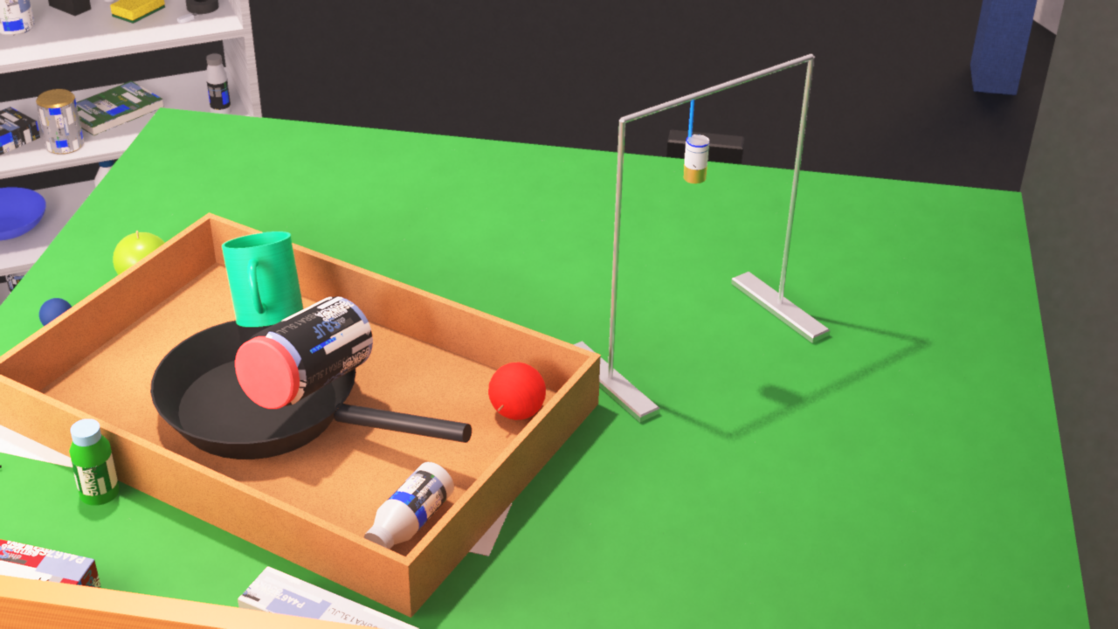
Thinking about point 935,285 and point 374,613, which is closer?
point 374,613

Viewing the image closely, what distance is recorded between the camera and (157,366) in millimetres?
1775

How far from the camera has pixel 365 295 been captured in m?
1.910

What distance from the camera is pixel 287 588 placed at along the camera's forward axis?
150.9cm

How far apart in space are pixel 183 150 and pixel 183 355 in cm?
56.9

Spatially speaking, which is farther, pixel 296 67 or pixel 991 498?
pixel 296 67

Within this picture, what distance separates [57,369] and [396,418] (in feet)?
1.486

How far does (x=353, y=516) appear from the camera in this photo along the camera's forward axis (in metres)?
1.640

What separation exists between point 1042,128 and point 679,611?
0.979 metres

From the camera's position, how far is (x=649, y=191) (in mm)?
2206

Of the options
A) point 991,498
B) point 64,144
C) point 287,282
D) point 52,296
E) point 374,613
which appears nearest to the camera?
point 374,613

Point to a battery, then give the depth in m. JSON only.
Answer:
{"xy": [696, 159], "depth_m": 1.691}

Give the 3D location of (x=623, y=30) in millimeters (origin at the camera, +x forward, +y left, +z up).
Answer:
(4502, -194, 860)

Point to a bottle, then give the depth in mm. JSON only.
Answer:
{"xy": [93, 464], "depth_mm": 1618}

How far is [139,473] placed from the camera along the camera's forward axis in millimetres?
1654

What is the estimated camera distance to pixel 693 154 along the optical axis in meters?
1.688

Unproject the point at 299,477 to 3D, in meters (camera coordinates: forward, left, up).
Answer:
(1.689, 0.295, -0.185)

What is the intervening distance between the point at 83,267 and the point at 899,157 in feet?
8.078

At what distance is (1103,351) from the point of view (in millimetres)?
1605
